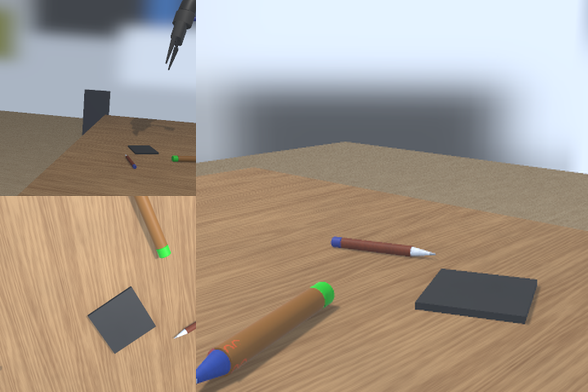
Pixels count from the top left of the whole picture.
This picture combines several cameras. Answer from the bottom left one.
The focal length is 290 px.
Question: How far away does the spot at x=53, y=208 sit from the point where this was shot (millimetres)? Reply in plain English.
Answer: About 360 millimeters from the camera.

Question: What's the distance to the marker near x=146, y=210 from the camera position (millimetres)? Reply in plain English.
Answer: 366 millimeters from the camera.

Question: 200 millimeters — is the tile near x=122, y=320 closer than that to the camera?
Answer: no

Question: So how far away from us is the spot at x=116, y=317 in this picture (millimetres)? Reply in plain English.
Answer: Close to 412 millimeters.

